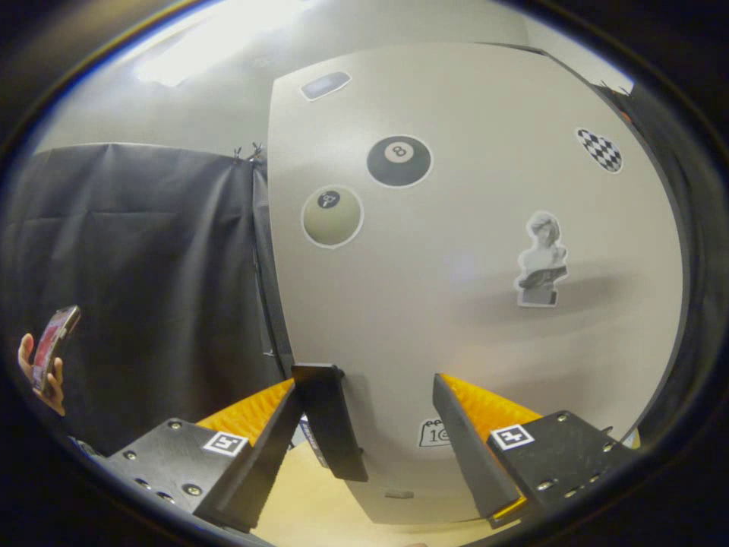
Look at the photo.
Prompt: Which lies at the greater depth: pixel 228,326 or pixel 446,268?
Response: Pixel 228,326

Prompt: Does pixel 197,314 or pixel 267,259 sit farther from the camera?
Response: Pixel 267,259

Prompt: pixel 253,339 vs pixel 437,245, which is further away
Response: Pixel 253,339

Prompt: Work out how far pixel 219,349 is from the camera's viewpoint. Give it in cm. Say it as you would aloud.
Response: Fifty-eight centimetres

